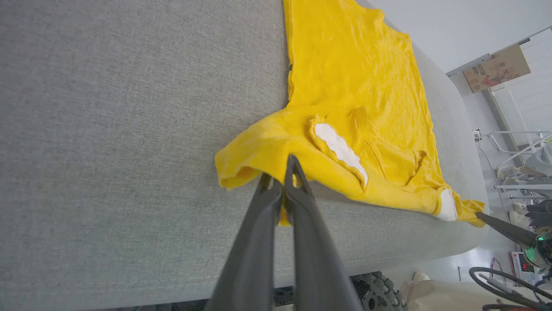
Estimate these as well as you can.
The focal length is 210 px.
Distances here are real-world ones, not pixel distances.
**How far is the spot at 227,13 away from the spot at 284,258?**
Around 9.4 in.

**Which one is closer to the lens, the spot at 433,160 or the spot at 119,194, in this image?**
The spot at 119,194.

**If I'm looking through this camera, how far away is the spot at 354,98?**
Around 10.5 in.

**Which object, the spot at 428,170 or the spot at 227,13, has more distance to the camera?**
The spot at 428,170.

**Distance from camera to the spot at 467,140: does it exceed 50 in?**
No.

